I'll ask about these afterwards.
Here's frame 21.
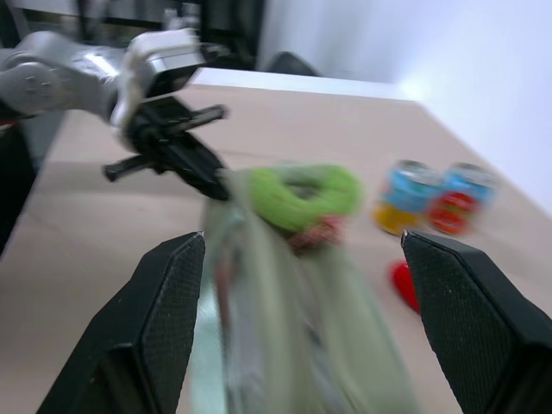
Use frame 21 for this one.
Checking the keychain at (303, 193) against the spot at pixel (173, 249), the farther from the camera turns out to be the keychain at (303, 193).
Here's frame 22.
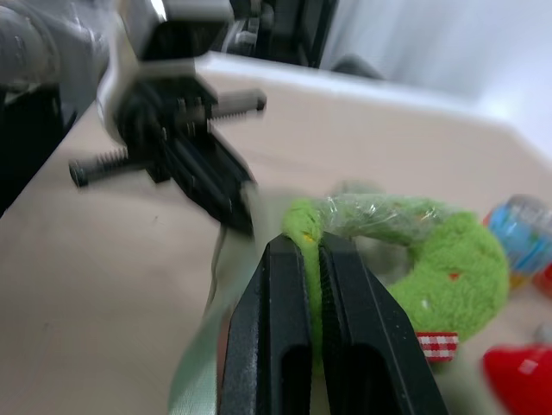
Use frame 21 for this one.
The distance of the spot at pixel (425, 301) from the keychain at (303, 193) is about 14.2 centimeters.
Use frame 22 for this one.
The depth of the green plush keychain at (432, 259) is 10.6 centimeters.
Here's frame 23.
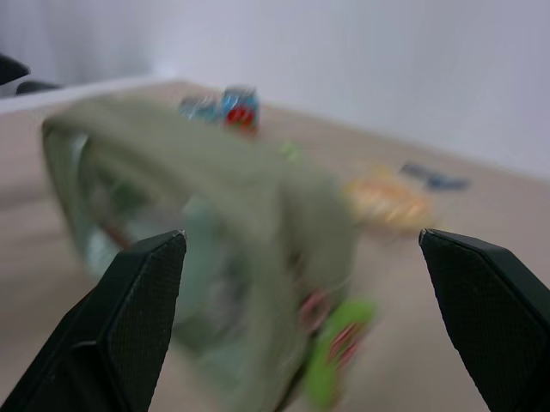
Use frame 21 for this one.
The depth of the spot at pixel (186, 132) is 28.5 centimeters.
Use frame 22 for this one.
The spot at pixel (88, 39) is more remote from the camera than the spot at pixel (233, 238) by 5.2 centimeters.
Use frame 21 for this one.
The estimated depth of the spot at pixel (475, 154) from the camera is 68.7 centimeters.
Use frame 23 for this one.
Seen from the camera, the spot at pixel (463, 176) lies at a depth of 50.5 centimeters.
